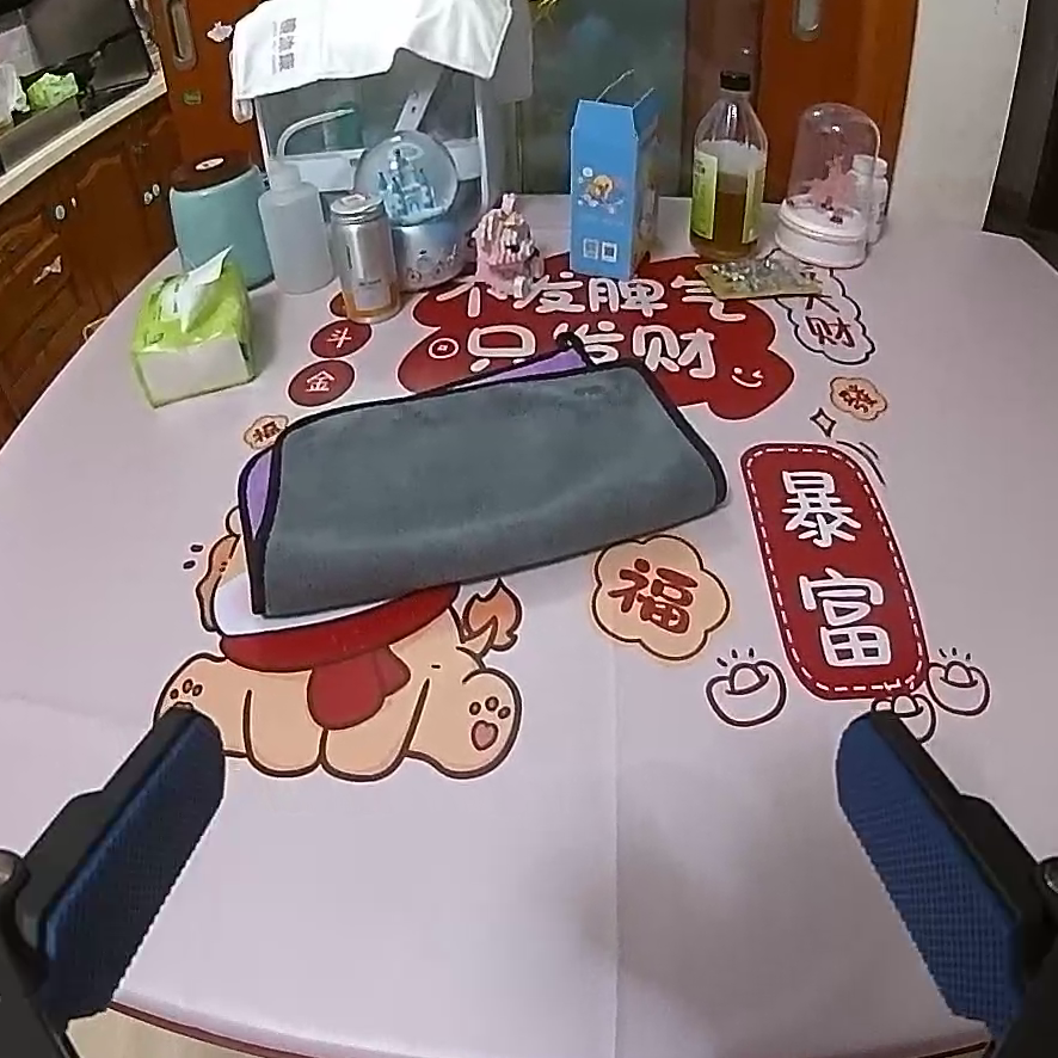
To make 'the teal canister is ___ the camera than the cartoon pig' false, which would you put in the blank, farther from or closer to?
Closer to
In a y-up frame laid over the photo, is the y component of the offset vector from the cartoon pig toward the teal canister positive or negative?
Positive
